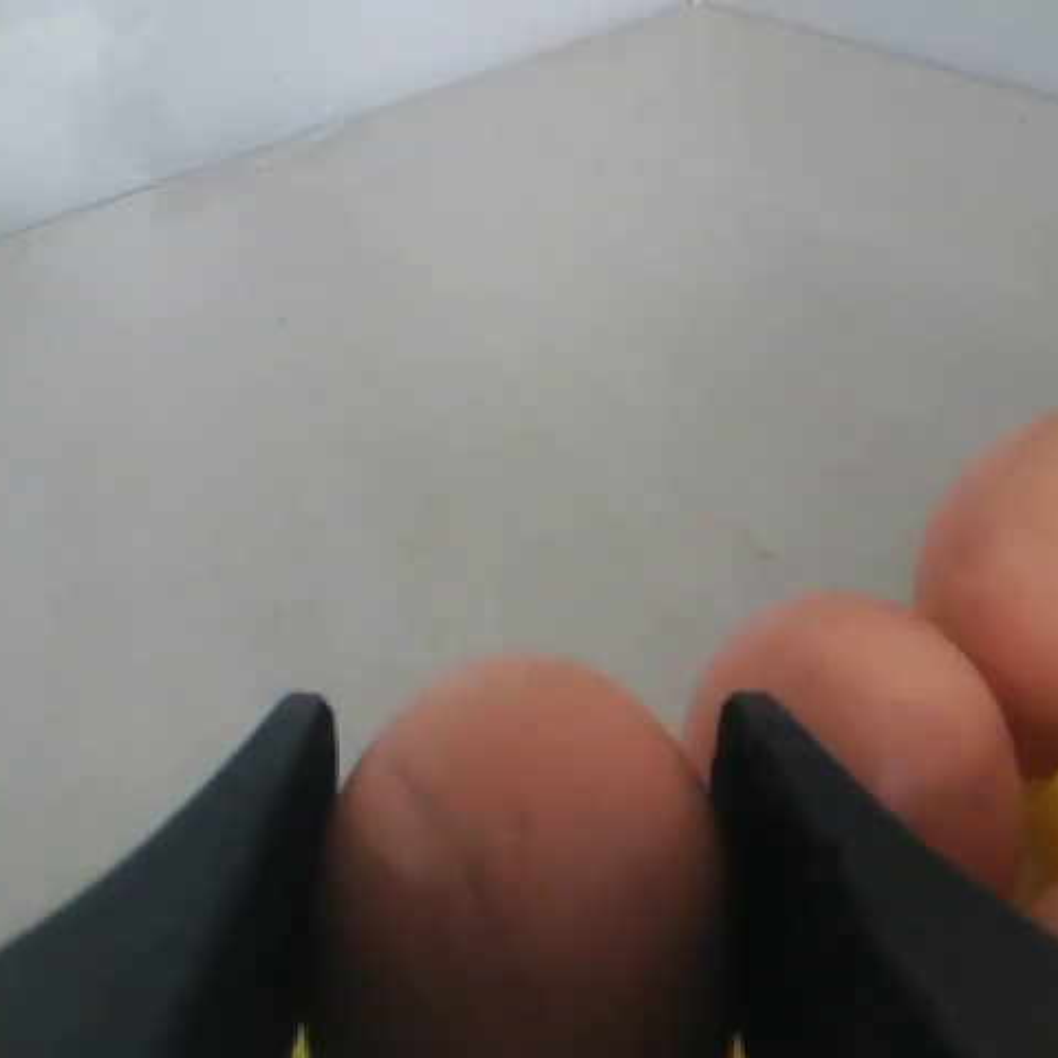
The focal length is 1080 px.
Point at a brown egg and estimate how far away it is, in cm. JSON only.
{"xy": [525, 869], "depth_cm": 8.9}
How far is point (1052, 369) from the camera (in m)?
0.287
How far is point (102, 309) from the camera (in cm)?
46.1
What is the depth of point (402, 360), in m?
0.367
